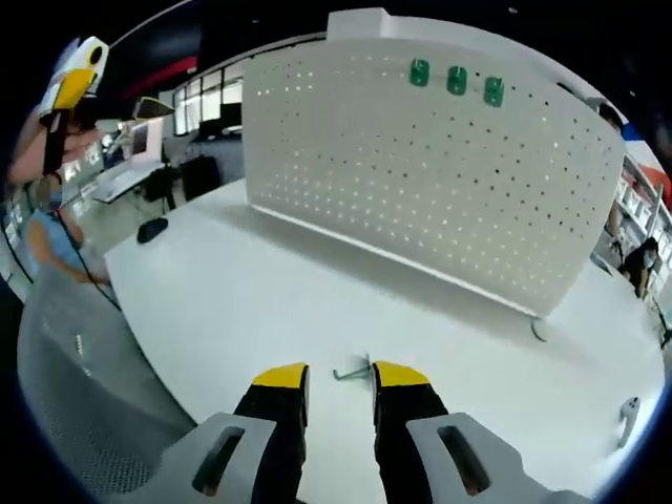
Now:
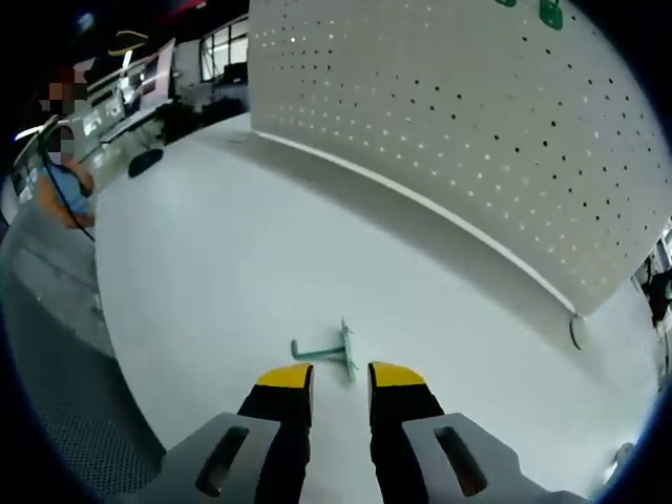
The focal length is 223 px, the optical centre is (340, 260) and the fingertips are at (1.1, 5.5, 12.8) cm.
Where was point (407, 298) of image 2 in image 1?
[399, 331]
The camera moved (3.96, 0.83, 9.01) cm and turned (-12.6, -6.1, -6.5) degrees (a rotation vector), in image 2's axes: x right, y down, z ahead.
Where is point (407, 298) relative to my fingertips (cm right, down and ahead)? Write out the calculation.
In image 1: (399, 331)
Lens distortion: small
With the camera's turn undone = (399, 331) rotated by (12.6, 6.1, 6.5) degrees = (416, 289)
Disparity in x = 416 - 407 = 9 px, too small to triangulate
Estimated depth: about 18.6 cm
Right of the camera: about 5.9 cm
Down from the camera: about 3.3 cm
Offset = (right, down, depth) - fingertips = (5.9, 3.3, 18.6) - (1.1, 5.5, 12.8) = (4.8, -2.2, 5.8) cm
Between the fingers? no
